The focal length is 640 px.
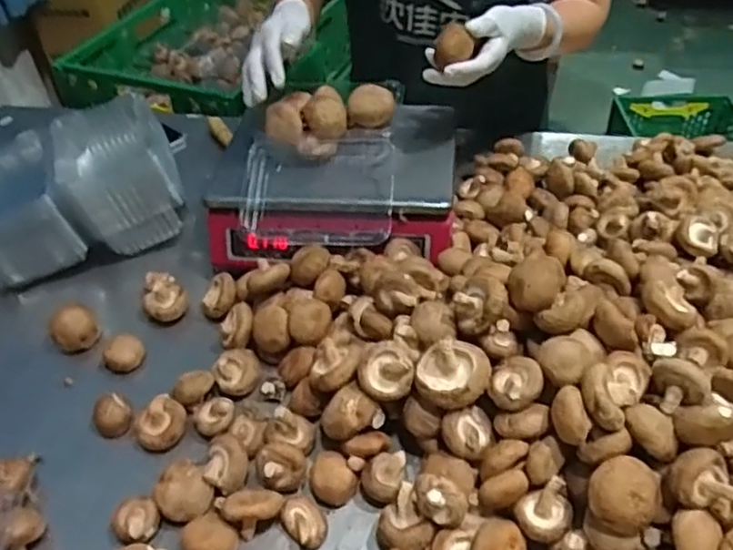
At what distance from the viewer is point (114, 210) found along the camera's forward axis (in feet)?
2.61

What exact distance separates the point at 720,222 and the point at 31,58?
1.83m

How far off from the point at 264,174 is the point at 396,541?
0.44 metres

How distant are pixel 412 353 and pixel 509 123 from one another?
0.61 metres

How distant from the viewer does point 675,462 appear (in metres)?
0.51

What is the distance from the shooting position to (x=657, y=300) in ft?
1.95

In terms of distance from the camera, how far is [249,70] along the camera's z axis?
74.8 centimetres

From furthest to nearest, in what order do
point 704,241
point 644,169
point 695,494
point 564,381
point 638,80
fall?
point 638,80 → point 644,169 → point 704,241 → point 564,381 → point 695,494

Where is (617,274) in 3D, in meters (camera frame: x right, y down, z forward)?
(0.259, 0.000, 0.662)

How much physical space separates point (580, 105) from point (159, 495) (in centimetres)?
226.8

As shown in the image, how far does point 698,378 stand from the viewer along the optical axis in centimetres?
53.9

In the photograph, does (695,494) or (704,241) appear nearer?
(695,494)

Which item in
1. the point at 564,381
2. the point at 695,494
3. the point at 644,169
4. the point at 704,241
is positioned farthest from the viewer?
the point at 644,169

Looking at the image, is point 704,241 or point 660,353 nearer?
point 660,353

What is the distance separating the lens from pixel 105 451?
25.86 inches

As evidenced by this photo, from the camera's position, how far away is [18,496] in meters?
0.59

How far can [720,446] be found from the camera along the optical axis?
20.27 inches

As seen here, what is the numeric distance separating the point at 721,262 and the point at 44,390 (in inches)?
30.30

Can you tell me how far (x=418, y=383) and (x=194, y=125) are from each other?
0.68m

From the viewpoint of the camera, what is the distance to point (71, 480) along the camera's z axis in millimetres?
641

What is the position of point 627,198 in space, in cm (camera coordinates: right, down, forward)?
(33.1, -9.6, 81.4)

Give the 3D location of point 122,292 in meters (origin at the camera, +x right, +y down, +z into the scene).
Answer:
(-0.334, 0.024, 0.878)

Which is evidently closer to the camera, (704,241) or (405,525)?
(405,525)
